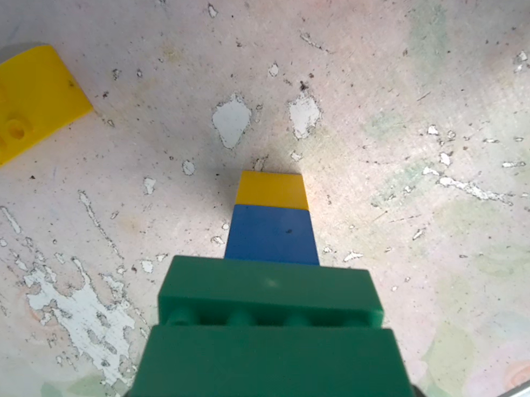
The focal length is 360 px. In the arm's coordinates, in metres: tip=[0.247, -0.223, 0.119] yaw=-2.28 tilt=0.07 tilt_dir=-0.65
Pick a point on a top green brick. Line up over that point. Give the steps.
Top green brick: pixel (269, 365)
Where the gripper would land: (271, 391)
Gap right in the image ≈ -0.001 m
Gap up in the image ≈ 0.026 m
Image right, in the arm's axes = (cos(yaw), sin(yaw)) = (cos(-2.28), sin(-2.28)) = (-0.651, -0.759)
Image up, in the arm's axes = (-sin(yaw), cos(yaw)) = (0.759, -0.651)
Move = gap right × image right + gap up × image up = -0.001 × (-0.651, -0.759) + 0.026 × (0.759, -0.651) = (0.020, -0.016) m
Target = tip + move = (0.247, -0.223) + (0.020, -0.016) = (0.267, -0.239) m
Length of the move = √(0.020² + (-0.016)²) = 0.026 m
Lined up already (within 0.02 m)? 0.026 ≥ 0.02, so no
